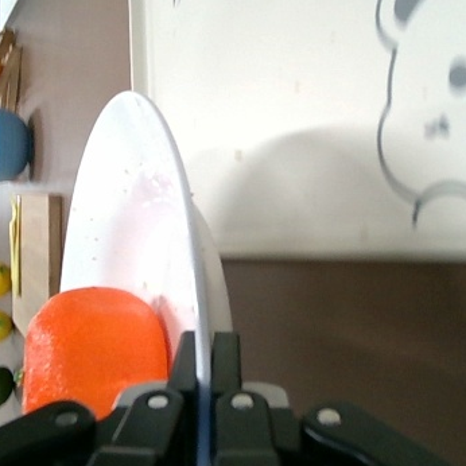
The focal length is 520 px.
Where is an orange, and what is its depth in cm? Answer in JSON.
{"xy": [97, 341], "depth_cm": 21.2}
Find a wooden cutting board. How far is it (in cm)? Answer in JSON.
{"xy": [39, 245], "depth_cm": 74.2}
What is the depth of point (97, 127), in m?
0.254
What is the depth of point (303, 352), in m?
0.253
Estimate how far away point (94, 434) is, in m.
0.112
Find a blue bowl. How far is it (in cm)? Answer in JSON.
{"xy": [10, 138], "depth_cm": 86.1}
